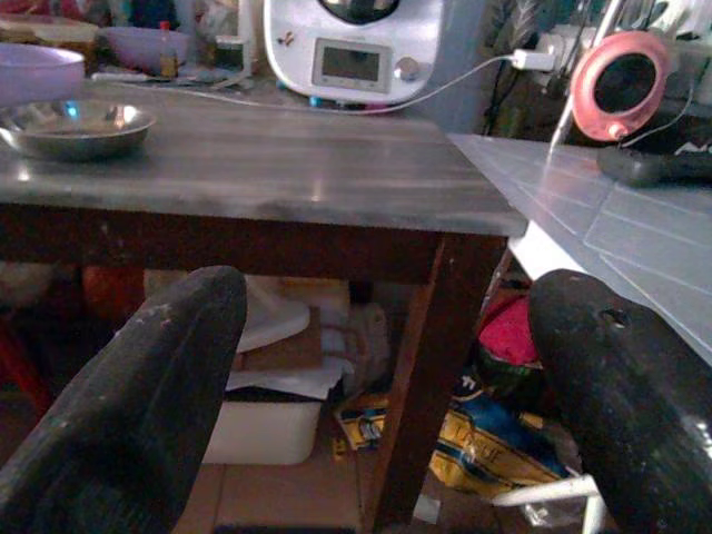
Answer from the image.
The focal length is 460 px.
farther from camera (pixel (x=183, y=299) vs pixel (x=354, y=178)) - pixel (x=354, y=178)
farther object (pixel (x=130, y=43) | pixel (x=679, y=258)) - pixel (x=130, y=43)
estimated depth of pixel (x=318, y=382) - 33 inches
pixel (x=586, y=150) z distance from camera - 28 inches
